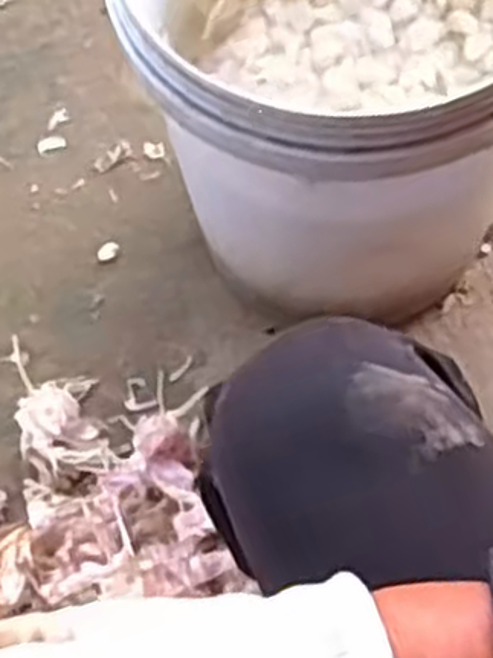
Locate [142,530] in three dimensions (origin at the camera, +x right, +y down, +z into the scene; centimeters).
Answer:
(-8.3, 16.2, 84.2)

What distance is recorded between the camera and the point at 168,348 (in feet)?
3.176

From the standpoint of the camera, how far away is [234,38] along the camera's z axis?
0.831 meters

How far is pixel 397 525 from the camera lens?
408 millimetres

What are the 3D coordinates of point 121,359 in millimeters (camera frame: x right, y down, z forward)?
(-115, 28, 966)

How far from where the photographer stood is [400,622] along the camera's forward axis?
288 mm

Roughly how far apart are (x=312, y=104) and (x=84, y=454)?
348 millimetres

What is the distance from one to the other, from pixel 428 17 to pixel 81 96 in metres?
0.413

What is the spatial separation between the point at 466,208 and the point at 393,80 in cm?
20.8

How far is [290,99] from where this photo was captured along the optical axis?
819 mm

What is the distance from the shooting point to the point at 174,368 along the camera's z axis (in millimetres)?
960

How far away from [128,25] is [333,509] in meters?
0.352

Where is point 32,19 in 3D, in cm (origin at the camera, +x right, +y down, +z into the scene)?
(-22.9, -33.3, 112.8)

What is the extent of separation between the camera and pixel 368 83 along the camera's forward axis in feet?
2.672

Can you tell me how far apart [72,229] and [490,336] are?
41.3cm

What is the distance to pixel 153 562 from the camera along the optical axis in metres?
0.803

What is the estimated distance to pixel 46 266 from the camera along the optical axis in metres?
1.003

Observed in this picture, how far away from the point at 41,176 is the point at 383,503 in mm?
719
